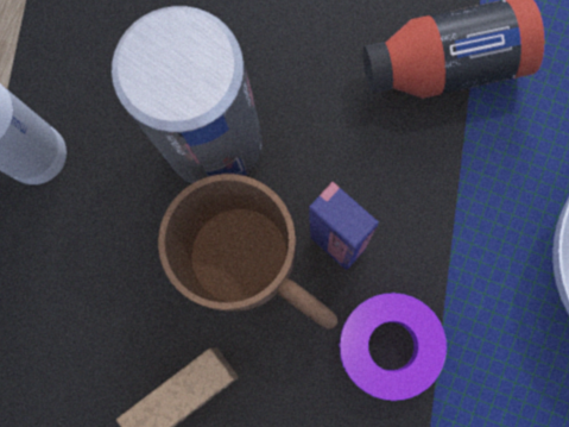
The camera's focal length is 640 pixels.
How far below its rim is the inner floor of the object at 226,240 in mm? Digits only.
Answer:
60
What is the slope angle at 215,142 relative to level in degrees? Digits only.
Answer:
90
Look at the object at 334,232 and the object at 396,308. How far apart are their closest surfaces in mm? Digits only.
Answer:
24
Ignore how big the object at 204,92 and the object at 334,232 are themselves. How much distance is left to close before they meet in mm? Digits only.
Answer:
60
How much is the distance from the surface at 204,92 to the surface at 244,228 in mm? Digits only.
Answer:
124
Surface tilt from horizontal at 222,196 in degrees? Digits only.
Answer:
86
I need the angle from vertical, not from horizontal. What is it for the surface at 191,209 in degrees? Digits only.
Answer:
2
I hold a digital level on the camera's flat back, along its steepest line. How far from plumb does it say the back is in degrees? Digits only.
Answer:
78
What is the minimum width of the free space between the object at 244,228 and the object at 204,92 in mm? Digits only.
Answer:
10
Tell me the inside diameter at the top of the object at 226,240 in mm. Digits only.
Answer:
70
